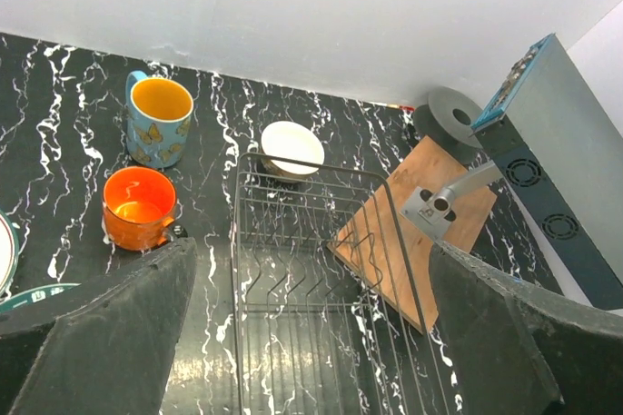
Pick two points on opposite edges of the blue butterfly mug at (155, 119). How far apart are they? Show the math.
Real size: about 8.7 cm
Edges: (127, 119), (191, 119)
Size in the image = 191 - 127 = 64 px
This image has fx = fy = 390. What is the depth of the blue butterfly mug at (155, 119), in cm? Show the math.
Distance = focal length * real size / size in the image = 390 * 8.7 / 64 = 53.0 cm
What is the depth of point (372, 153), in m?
0.853
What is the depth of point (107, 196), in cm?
49.6
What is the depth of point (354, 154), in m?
0.826
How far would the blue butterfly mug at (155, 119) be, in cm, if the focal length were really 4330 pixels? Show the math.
Distance = focal length * real size / size in the image = 4330 * 8.7 / 64 = 588.6 cm
